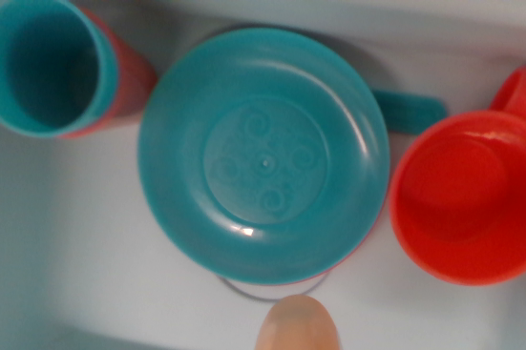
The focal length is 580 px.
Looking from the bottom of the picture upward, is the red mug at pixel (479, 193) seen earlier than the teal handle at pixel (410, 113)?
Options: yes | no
yes
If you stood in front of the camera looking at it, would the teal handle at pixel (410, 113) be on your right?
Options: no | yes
no
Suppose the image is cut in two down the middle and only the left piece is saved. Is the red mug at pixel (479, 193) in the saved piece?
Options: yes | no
no
